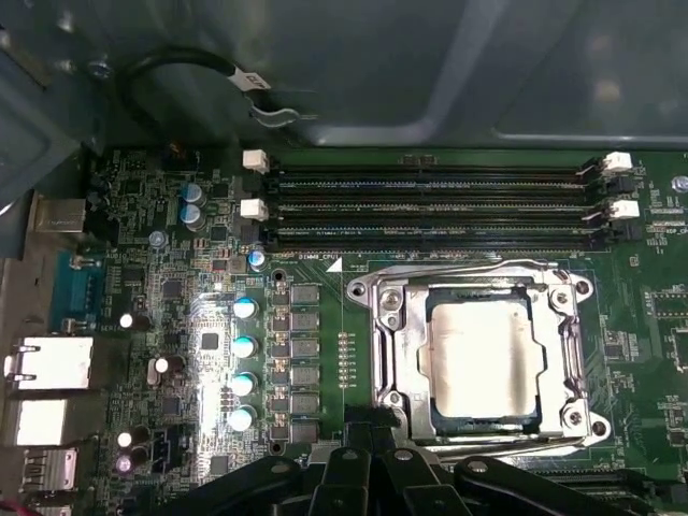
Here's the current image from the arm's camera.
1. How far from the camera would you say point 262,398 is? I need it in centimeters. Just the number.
16.7
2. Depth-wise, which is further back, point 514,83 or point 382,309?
point 382,309
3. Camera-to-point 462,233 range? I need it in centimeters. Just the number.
18.2
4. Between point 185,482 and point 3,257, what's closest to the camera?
point 3,257
